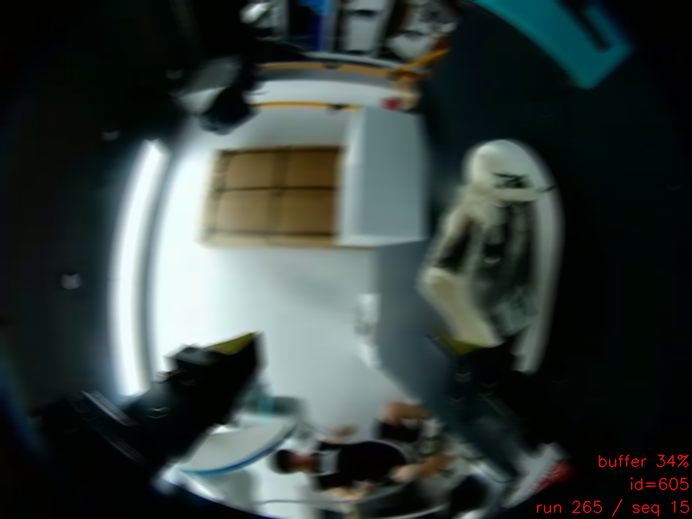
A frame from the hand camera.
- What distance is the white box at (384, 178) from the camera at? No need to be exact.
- 425 mm
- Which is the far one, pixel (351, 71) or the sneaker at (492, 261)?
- pixel (351, 71)
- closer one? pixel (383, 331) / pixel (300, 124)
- pixel (383, 331)
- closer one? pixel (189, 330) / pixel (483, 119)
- pixel (483, 119)
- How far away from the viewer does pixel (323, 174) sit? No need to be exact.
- 1599 mm
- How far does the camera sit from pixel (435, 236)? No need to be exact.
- 394 mm
